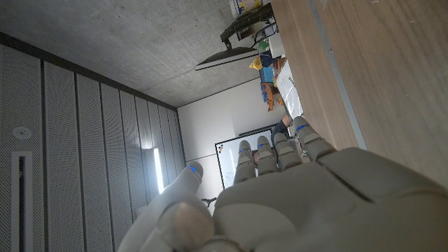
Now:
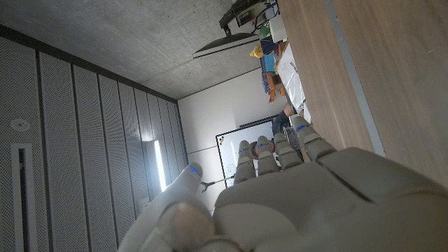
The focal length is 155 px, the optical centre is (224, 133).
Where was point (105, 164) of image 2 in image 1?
[104, 172]
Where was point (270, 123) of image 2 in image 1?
[268, 132]
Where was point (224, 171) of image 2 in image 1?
[223, 180]
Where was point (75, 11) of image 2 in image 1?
[82, 24]
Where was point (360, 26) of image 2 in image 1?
[351, 62]
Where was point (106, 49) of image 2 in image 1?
[110, 59]
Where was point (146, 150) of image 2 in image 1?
[145, 157]
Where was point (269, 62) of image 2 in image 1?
[268, 73]
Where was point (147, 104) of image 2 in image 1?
[147, 112]
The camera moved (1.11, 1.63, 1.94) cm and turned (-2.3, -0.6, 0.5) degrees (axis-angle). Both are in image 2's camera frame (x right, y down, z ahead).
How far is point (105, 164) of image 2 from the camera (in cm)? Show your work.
Match in image 1: (104, 172)
Lens distortion: small
Corrected for the turn = (104, 172) rotated by (2.3, 0.6, -0.5) degrees = (108, 166)
Parallax in x = 108 − 105 = 3 px, too small to triangulate
Depth by eye ≈ 137.1 cm
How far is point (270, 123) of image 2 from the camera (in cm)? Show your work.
Match in image 1: (268, 132)
Lens distortion: small
Corrected for the turn = (268, 132) rotated by (2.3, 0.6, -0.5) degrees = (270, 125)
Parallax in y = 125 − 123 = 2 px, too small to triangulate
Depth by eye ≈ 193.9 cm
